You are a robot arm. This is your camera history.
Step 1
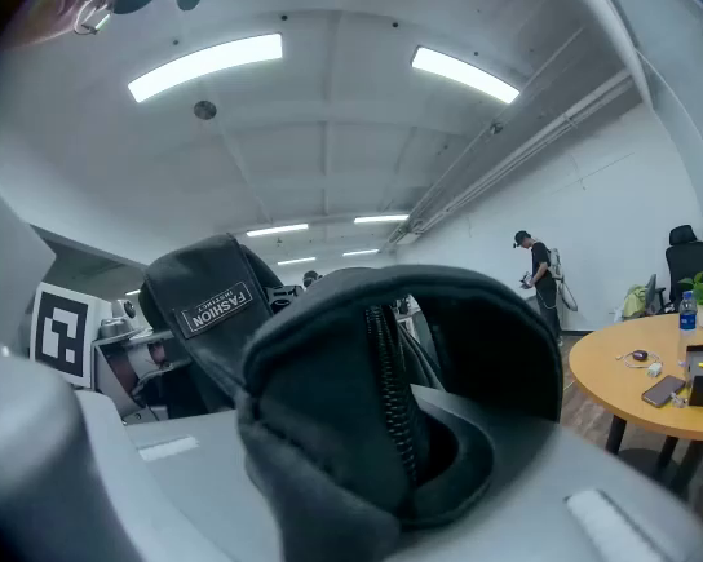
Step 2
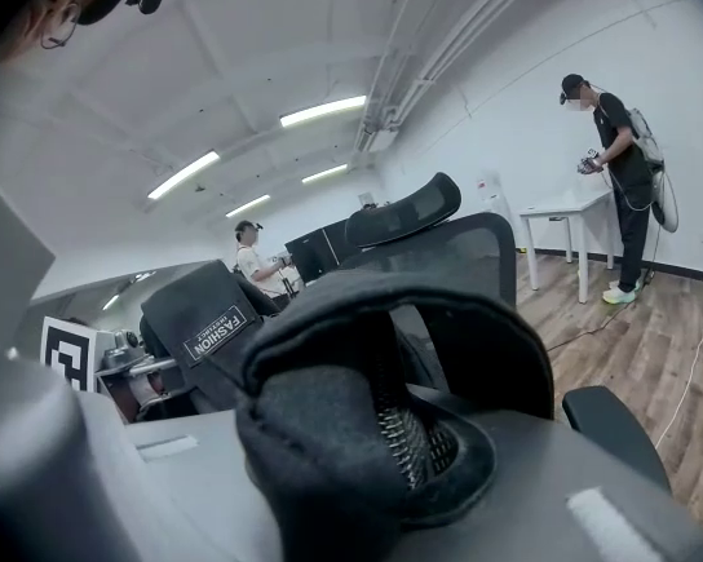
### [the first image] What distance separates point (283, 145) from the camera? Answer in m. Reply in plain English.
That's 2.81m.

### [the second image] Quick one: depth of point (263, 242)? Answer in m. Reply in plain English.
The camera is 5.51m from point (263, 242).

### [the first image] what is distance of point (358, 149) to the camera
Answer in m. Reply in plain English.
Maybe 3.14m.

